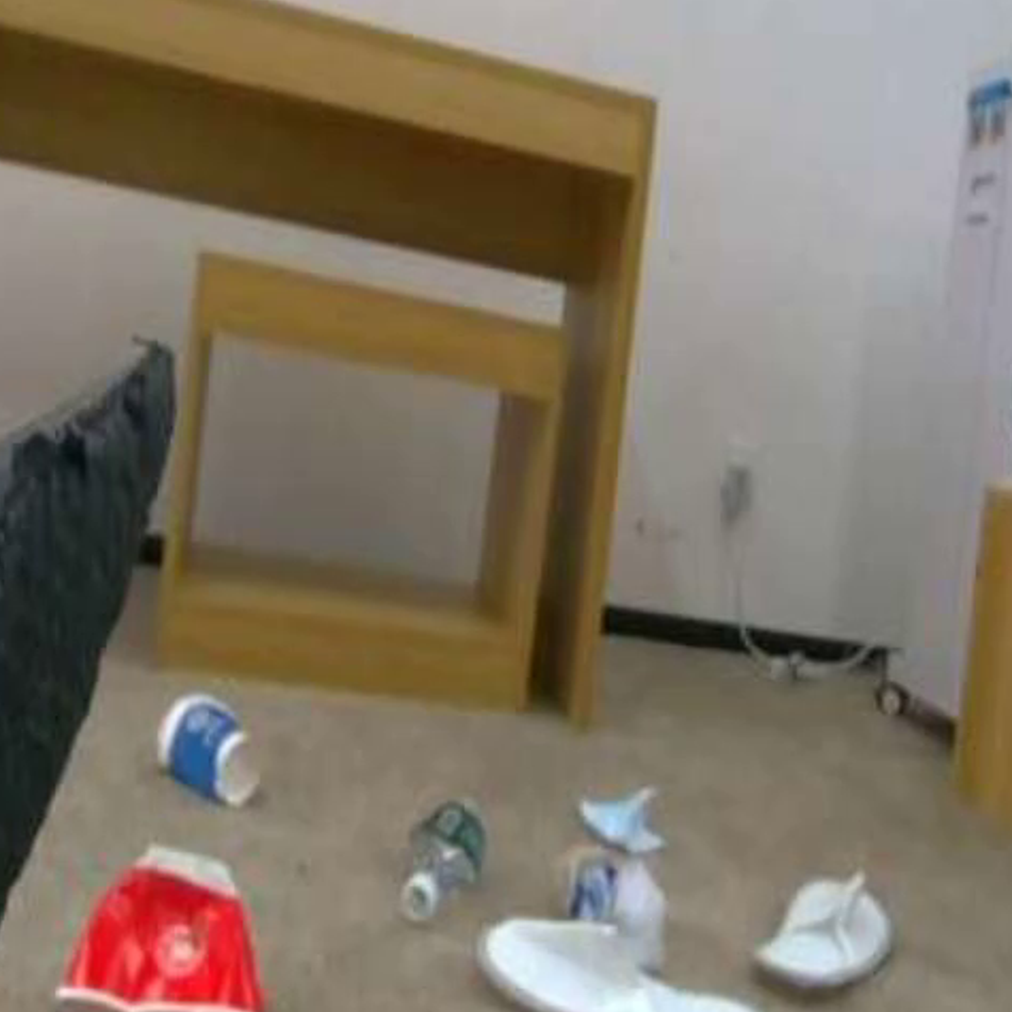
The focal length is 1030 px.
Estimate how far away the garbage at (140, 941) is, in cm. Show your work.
True size ≈ 13.7 cm
Edges: (78, 938), (253, 949)
Size in pixels = √((253 − 78)² + (949 − 938)²) = 175 px
Distance = focal length × true size ÷ size in pixels = 1030 × 13.7 ÷ 175 = 80.6 cm
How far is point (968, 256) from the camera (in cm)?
211.5
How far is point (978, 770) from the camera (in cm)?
173.6
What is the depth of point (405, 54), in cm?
163.4
